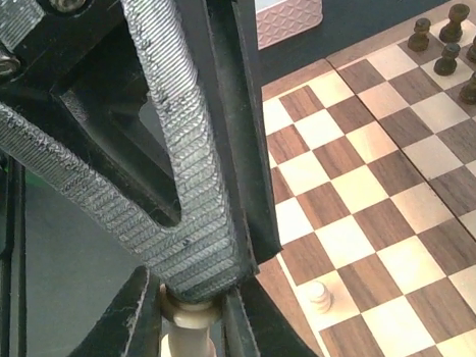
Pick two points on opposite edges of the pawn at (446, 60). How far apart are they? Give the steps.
Physical size ≈ 2.7 cm
Opposite edges: (442, 74), (453, 42)
Size in the image = √((453 - 442)² + (74 - 42)²) = 34 px
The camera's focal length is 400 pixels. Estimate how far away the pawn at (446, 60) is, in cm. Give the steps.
Distance = focal length · physical size / size in the image = 400 · 2.7 / 34 = 31.8 cm
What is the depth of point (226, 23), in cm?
9.4
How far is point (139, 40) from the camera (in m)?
0.069
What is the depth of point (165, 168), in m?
0.102
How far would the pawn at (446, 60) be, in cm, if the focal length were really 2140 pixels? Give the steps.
Distance = focal length · physical size / size in the image = 2140 · 2.7 / 34 = 169.9 cm
